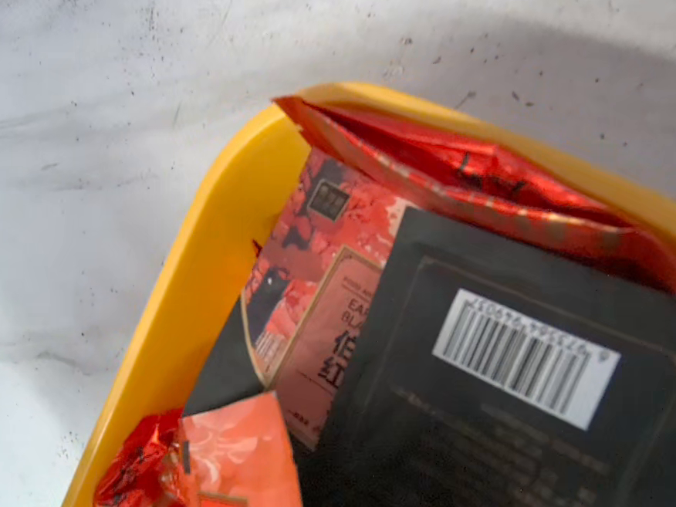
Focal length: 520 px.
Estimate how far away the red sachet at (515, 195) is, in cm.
12.0
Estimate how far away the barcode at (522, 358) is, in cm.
10.8
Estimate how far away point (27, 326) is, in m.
0.319
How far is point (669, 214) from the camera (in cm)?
10.2
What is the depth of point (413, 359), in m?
0.128
